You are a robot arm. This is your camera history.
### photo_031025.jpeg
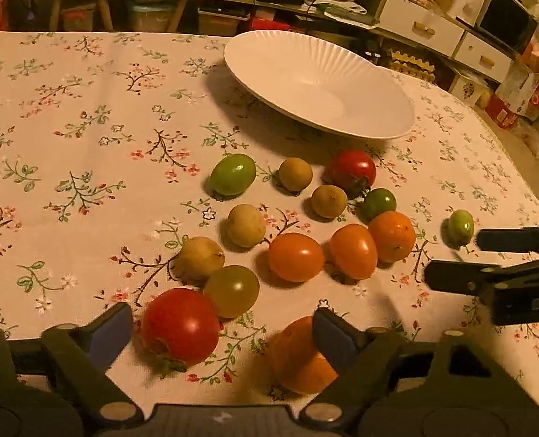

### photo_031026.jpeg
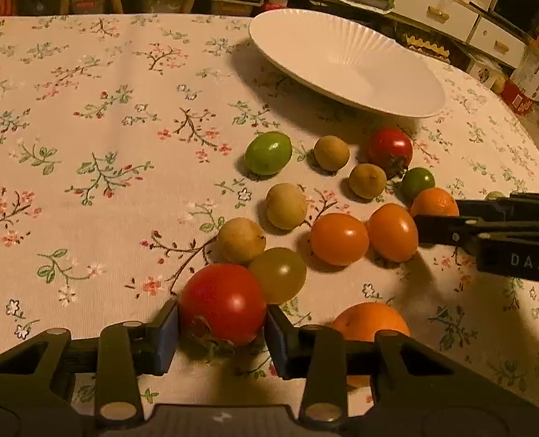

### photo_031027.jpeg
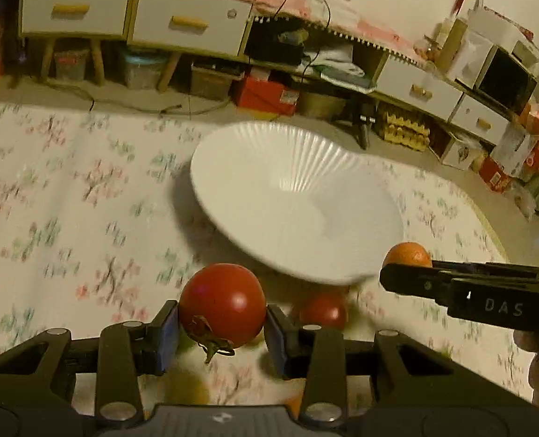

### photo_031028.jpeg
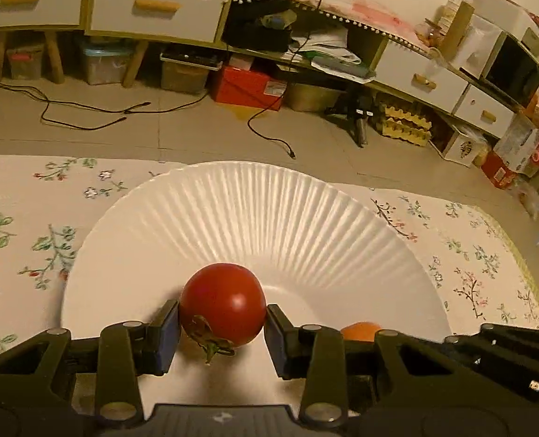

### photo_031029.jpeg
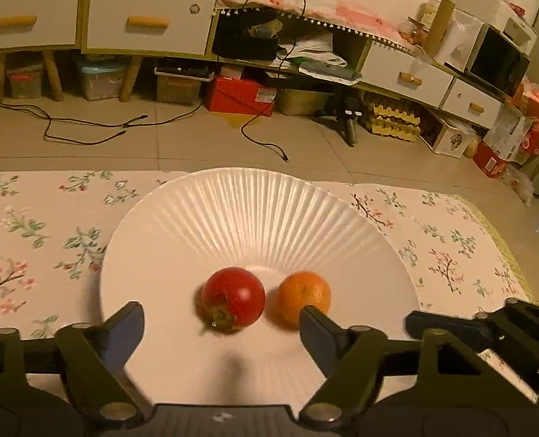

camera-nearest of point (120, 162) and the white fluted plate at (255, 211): the white fluted plate at (255, 211)
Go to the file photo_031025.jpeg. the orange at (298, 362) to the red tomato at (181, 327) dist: 0.060 m
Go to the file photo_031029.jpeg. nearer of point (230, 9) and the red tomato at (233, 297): the red tomato at (233, 297)
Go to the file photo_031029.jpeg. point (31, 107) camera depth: 0.881 m
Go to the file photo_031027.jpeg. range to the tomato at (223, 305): 0.133 m
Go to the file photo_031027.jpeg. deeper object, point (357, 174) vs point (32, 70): point (32, 70)
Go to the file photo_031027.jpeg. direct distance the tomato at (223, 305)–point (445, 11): 1.848 m
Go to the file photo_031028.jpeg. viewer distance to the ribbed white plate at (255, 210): 0.224 m
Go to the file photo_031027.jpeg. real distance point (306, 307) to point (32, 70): 1.315 m
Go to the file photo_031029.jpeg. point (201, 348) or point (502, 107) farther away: point (502, 107)
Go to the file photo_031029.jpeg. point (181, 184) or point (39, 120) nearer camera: point (181, 184)
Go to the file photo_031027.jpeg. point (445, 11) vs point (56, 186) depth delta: 1.070 m
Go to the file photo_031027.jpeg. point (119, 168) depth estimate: 0.313 m
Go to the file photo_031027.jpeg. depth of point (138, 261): 0.250 m
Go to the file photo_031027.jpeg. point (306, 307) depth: 0.248 m
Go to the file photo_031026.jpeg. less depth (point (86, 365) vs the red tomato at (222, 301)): point (86, 365)
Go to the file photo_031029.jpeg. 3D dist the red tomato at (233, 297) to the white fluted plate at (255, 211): 0.091 m
